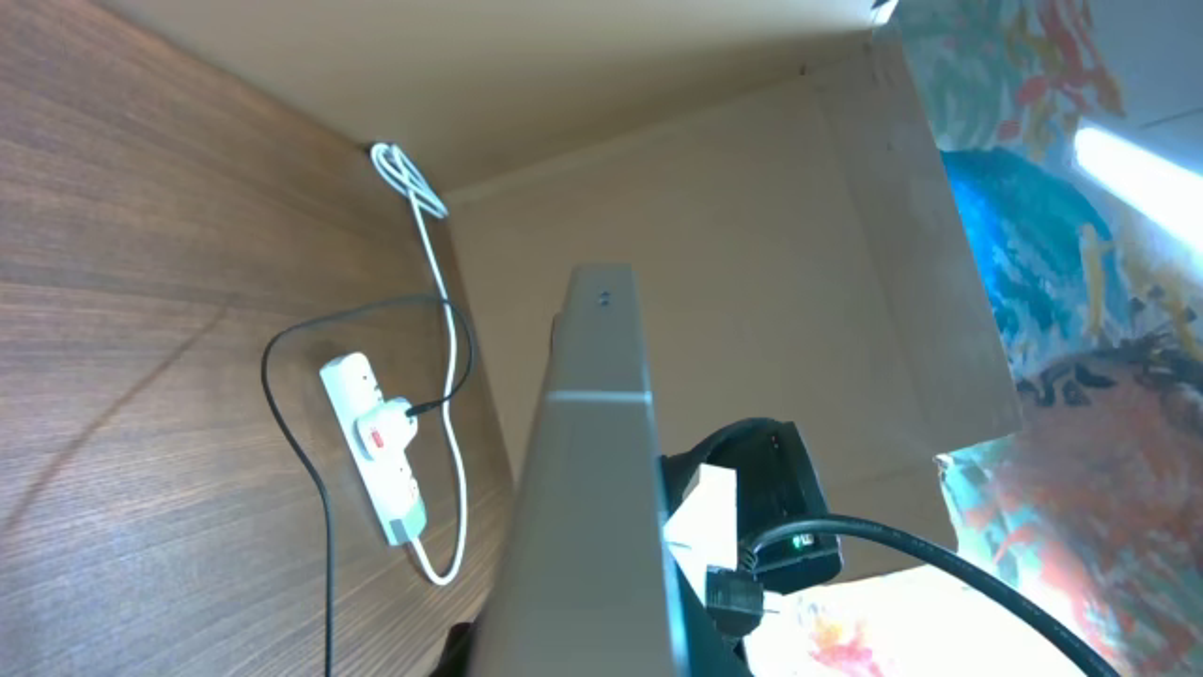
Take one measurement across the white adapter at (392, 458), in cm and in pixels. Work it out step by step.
Real size ≈ 20.4 cm
Edge pixels: (349, 353), (421, 529)
Apparent size = √((421 − 349)² + (529 − 353)²) = 190 px
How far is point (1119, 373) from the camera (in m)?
2.19
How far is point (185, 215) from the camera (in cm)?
48.9
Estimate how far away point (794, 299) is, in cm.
94.9
